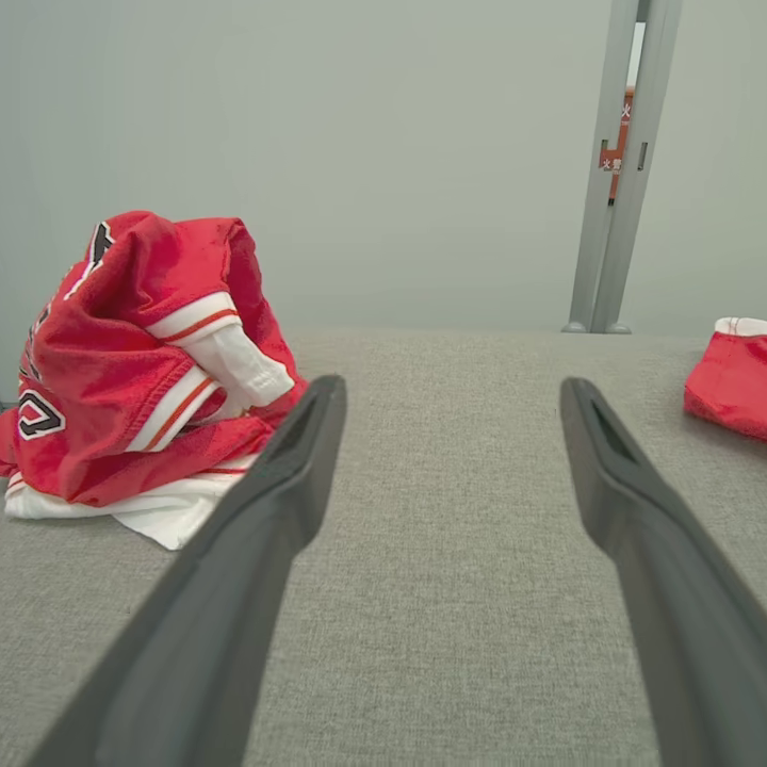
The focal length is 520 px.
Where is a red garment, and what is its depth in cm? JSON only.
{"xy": [160, 379], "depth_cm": 25.1}
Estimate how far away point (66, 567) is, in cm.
25.0
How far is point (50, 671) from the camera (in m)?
0.20
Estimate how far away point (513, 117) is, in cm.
66.2
